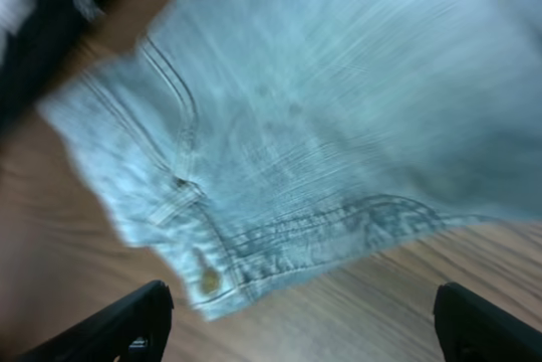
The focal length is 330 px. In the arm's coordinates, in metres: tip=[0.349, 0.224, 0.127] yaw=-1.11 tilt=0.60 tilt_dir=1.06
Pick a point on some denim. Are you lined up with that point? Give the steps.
Denim: pixel (306, 131)
Going straight down, the gripper lands at: (374, 241)
Offset right in the picture ≈ -0.049 m
Offset up in the picture ≈ 0.078 m
Picture right, in the arm's axes = (cos(yaw), sin(yaw)) = (cos(-1.11), sin(-1.11)) = (0.445, -0.896)
Picture up, in the arm's axes = (-sin(yaw), cos(yaw)) = (0.896, 0.445)
Move = offset right × picture right + offset up × picture up = -0.049 × (0.445, -0.896) + 0.078 × (0.896, 0.445) = (0.048, 0.079) m
Goal = tip + move = (0.349, 0.224) + (0.048, 0.079) = (0.397, 0.303) m
Length of the move = √(0.048² + 0.079²) = 0.092 m
Lined up (within 0.02 m)? 0.092 ≥ 0.02, so no
